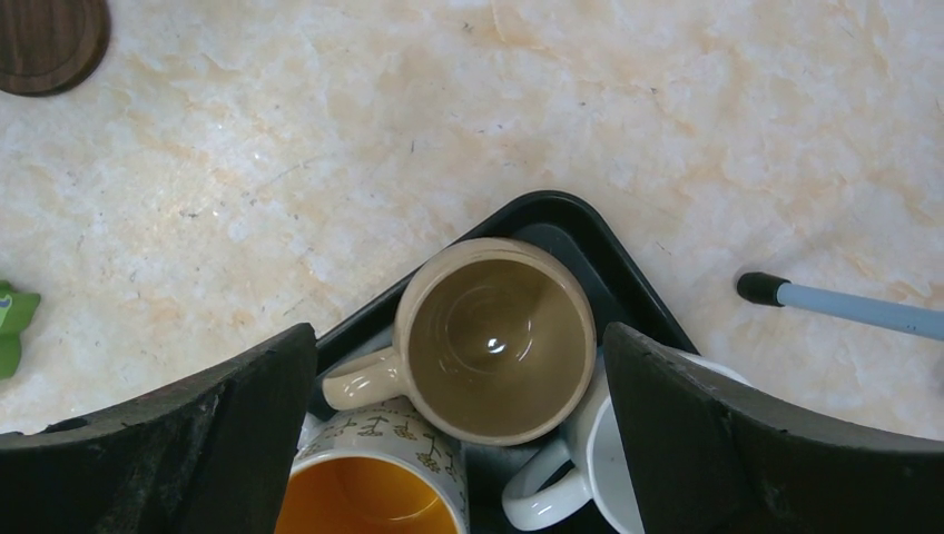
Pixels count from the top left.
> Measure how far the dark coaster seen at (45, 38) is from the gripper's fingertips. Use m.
0.338 m
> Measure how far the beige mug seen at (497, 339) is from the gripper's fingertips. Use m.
0.145 m
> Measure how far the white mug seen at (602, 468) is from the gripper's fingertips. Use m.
0.111 m
